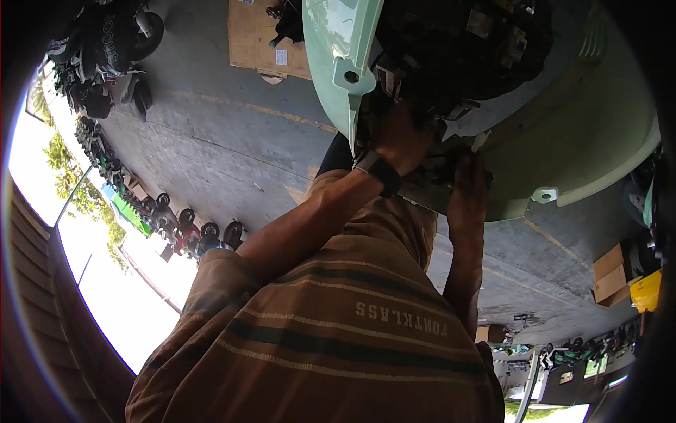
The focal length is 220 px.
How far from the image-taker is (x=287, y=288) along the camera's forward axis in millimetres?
192

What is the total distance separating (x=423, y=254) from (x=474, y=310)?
178 millimetres

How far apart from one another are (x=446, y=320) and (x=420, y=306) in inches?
1.70

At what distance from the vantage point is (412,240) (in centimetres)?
43.5

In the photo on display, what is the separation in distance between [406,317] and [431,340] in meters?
0.041

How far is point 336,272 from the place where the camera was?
0.734ft

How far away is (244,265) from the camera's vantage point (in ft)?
0.764

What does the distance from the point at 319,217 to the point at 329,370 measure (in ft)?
0.531

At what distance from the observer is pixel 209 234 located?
449.1cm

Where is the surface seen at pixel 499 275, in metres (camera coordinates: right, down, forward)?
(1.750, 0.716, 1.806)

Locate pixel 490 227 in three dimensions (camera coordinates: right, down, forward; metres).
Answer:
(1.211, 0.143, 1.423)

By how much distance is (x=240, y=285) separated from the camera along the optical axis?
0.205 meters

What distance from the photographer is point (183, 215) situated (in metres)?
4.556

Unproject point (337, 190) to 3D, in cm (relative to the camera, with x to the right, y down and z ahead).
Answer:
(-0.1, -2.2, 23.7)

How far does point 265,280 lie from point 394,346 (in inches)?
5.99

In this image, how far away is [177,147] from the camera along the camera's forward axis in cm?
243.8

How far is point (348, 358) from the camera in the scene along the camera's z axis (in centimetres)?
14.3
